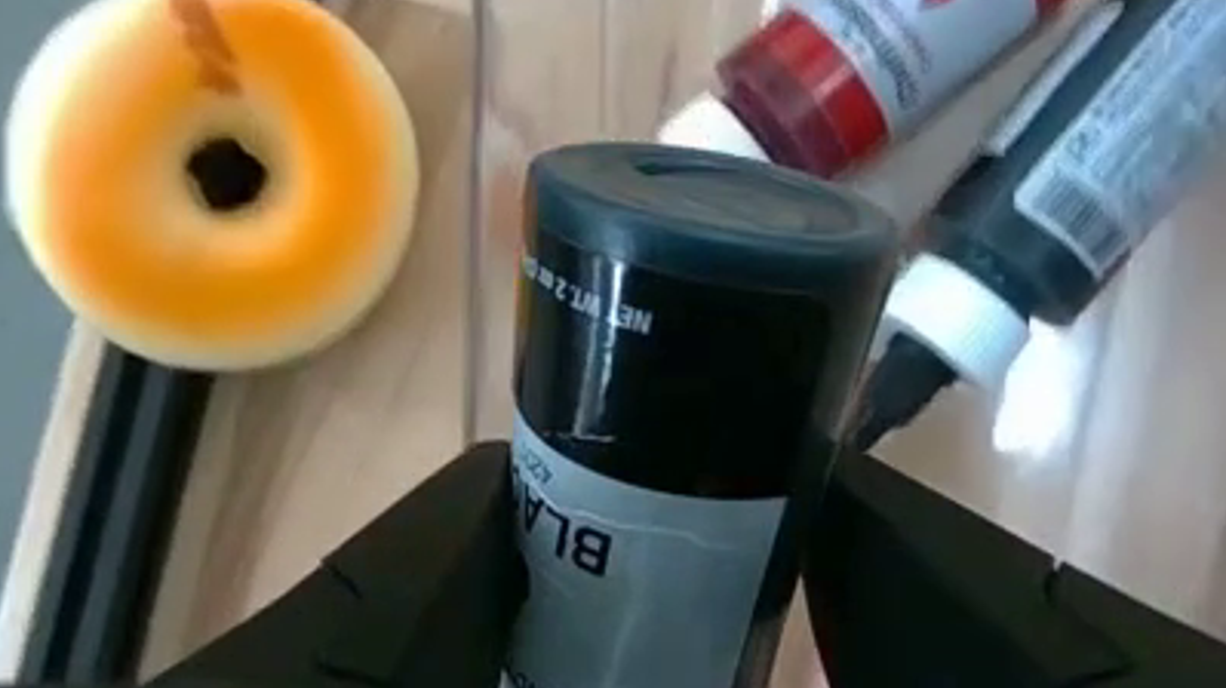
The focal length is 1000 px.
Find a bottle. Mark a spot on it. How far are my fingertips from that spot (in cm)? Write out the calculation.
Where the fingertips would meet: at (663, 474), depth: about 11.0 cm
Bottle: at (1172, 59), depth: about 17.4 cm
Ahead = object depth - fingertip depth = 17.4 - 11.0 = 6.4 cm
Right of the fingertips: about 9.6 cm
Down from the fingertips: about -6.1 cm
Straight-line distance = sqrt(ahead^2 + right^2 + down^2) = sqrt(6.4^2 + 9.6^2 + (-6.1)^2) = 13.1 cm
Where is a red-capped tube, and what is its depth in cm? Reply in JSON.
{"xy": [840, 78], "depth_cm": 18.0}
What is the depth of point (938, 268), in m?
0.181
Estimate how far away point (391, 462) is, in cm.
23.0
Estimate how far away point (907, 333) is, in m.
0.181
